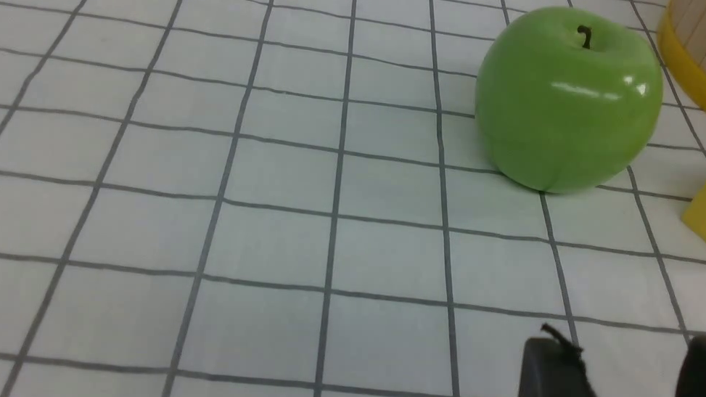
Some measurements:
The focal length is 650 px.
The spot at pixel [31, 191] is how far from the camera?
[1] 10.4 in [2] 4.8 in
[1]

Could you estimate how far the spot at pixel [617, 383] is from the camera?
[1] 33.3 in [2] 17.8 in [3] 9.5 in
[3]

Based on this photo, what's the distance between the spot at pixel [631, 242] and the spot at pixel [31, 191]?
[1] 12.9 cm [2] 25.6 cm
[2]

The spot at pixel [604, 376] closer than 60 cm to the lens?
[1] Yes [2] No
[1]

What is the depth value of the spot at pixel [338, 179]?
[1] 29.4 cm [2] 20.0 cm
[1]

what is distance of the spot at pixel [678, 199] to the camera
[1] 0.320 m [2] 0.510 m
[1]

